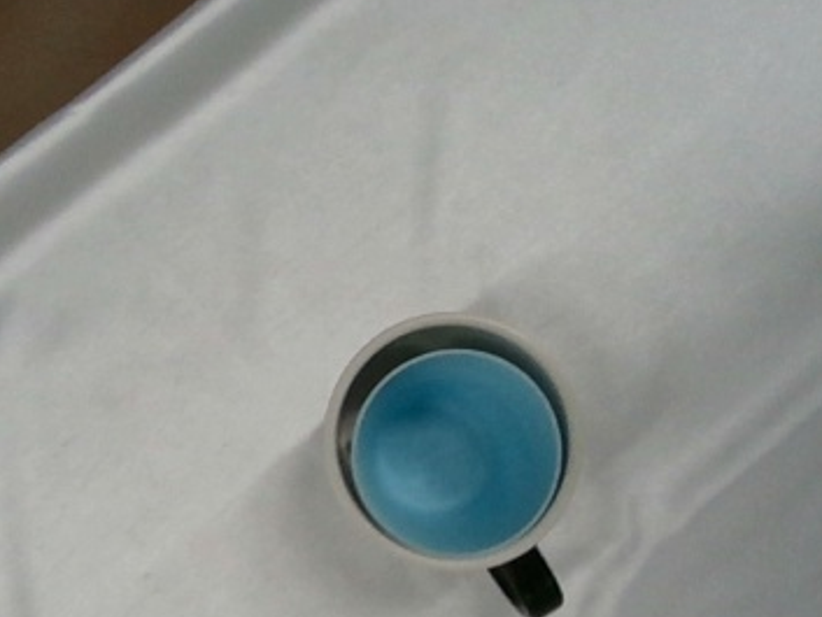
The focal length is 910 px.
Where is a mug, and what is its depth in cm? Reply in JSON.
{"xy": [448, 427], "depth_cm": 33.5}
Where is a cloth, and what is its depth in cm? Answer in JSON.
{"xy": [685, 117], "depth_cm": 41.9}
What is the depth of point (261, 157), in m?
0.427
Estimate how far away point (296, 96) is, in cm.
42.8
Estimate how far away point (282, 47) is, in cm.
42.7
